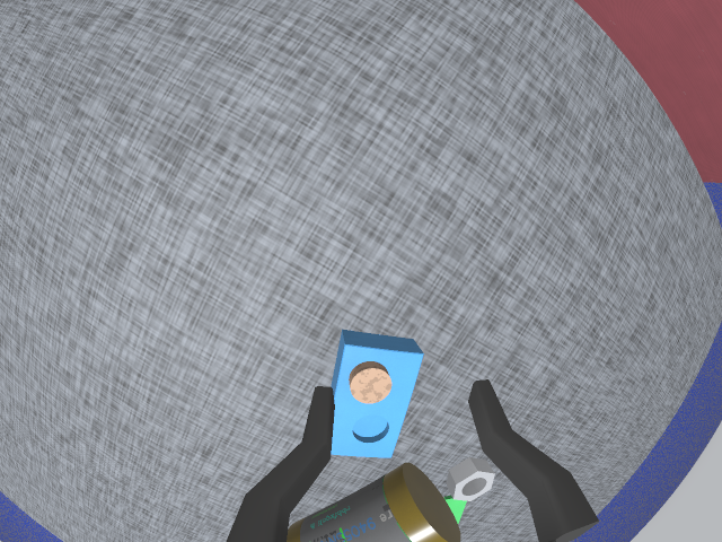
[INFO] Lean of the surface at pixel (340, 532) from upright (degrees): 18
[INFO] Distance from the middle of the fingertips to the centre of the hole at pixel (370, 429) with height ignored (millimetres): 42
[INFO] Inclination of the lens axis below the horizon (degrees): 77
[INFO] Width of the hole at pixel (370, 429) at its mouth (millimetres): 21
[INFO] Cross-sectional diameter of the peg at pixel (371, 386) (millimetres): 21
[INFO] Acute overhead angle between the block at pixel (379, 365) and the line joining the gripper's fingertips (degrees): 77
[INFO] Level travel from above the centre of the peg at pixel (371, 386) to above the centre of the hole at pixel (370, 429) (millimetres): 34
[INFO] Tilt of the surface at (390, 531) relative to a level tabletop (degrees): 49
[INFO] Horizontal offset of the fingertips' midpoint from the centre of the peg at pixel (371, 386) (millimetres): 13
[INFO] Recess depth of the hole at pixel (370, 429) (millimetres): 5
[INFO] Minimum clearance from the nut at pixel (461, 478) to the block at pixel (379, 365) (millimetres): 66
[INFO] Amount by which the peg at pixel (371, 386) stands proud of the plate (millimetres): 8
